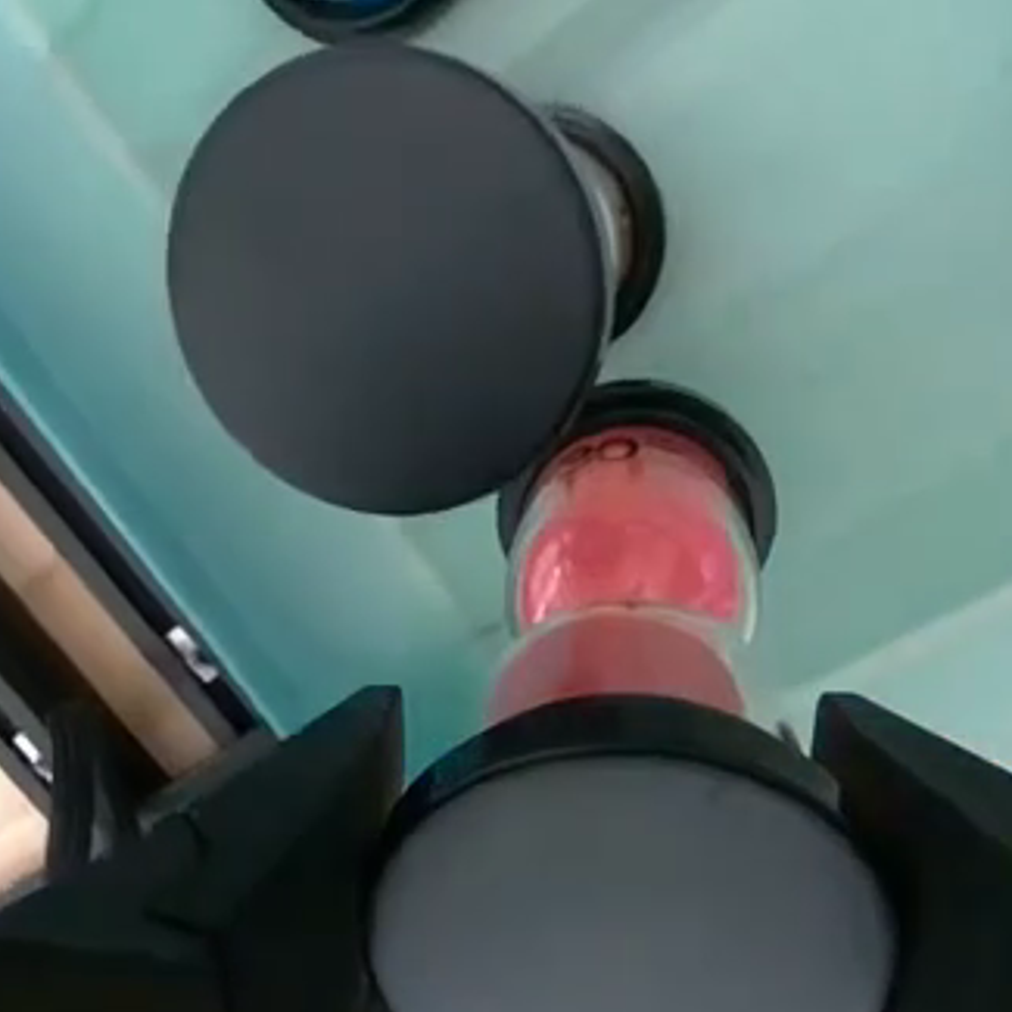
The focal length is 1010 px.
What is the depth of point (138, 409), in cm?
22.3
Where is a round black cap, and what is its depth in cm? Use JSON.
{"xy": [387, 250], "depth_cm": 9.8}
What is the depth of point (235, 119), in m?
0.097
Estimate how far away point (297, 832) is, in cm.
7.2
